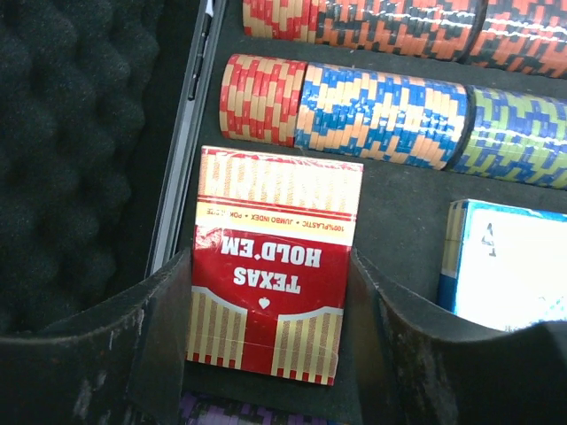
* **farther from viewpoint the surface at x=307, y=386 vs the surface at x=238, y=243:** the surface at x=307, y=386
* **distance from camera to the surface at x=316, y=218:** 126 mm
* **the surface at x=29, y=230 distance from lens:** 118 mm
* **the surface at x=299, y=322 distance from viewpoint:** 128 mm
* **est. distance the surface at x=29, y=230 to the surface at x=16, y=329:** 34 mm
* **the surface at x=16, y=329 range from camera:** 118 mm
